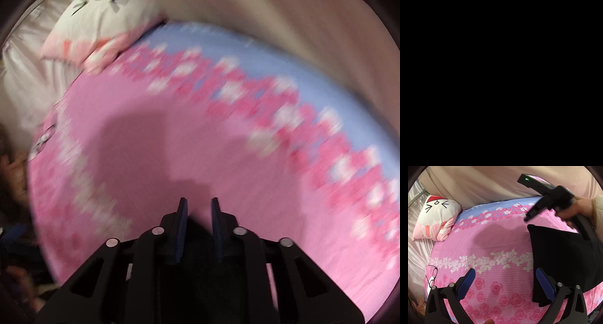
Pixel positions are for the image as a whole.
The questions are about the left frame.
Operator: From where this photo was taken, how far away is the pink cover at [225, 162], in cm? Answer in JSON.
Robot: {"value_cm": 17.1}
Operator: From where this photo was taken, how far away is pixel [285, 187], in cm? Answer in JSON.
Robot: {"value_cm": 14.9}
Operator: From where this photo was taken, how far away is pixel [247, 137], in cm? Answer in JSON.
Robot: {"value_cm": 17.8}
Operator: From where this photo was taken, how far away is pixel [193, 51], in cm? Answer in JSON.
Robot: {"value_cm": 27.3}
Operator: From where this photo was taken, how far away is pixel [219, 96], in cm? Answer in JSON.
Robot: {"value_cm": 20.9}
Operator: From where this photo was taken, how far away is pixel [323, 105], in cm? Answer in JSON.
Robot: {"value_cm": 17.4}
